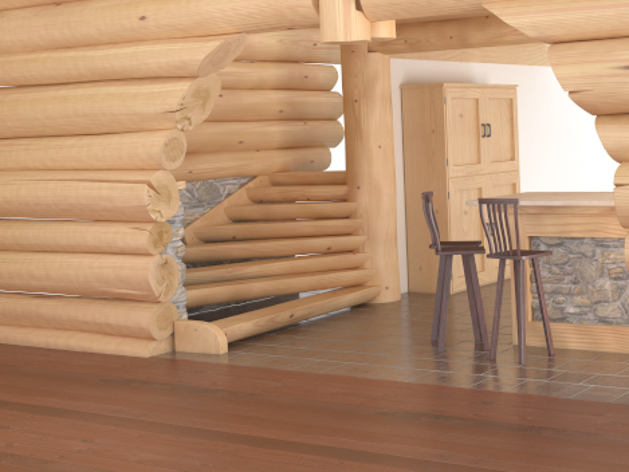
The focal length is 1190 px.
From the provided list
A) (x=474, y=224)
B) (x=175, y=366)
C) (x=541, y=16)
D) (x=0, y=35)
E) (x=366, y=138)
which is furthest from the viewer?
(x=474, y=224)

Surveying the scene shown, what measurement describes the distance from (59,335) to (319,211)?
329 cm

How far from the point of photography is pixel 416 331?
11197 millimetres

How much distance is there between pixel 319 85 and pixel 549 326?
5.73 metres

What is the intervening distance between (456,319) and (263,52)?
394 centimetres

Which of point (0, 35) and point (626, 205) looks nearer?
point (626, 205)

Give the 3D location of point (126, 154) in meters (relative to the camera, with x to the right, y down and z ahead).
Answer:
(-1.66, -0.73, 10.68)

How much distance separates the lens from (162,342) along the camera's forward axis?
1074 cm

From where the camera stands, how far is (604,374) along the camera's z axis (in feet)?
29.3

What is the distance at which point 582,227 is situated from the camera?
32.2 ft

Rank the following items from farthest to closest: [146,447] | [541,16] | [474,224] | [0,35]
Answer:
[474,224]
[0,35]
[541,16]
[146,447]

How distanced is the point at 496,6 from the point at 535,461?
3.30m

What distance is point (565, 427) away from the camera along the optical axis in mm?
7489

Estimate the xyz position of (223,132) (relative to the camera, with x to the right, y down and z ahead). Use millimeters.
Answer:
(-994, -1139, 13046)

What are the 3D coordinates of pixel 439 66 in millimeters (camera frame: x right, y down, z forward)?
(1526, -2075, 14404)

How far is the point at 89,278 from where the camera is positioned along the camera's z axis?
35.9 ft

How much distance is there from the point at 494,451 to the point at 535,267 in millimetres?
2910

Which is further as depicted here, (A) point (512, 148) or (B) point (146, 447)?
(A) point (512, 148)

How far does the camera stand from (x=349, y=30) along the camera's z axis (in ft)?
29.5

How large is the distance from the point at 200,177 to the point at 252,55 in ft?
5.23

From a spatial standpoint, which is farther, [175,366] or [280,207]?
[280,207]

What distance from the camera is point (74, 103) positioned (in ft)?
36.1

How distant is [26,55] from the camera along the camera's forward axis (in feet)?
37.2
